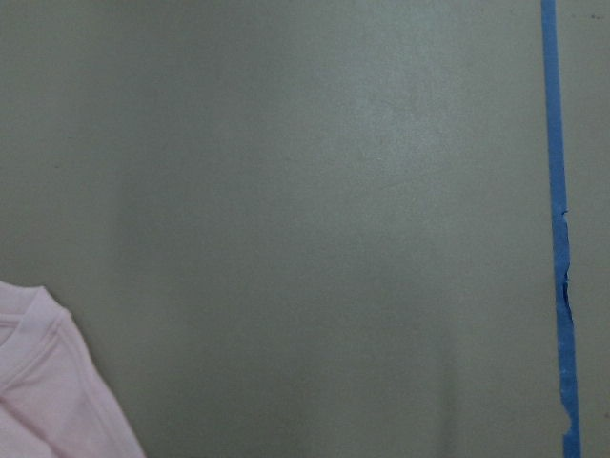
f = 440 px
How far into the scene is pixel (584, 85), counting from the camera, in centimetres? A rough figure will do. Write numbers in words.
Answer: thirty centimetres
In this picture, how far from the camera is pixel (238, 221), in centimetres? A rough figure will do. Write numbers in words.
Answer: twenty-eight centimetres
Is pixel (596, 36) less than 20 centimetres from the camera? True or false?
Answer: false
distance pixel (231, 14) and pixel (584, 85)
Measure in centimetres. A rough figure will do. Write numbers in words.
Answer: twenty-five centimetres
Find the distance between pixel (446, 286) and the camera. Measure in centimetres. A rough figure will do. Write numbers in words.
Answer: twenty-seven centimetres
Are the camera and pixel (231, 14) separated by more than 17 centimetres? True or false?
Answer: true
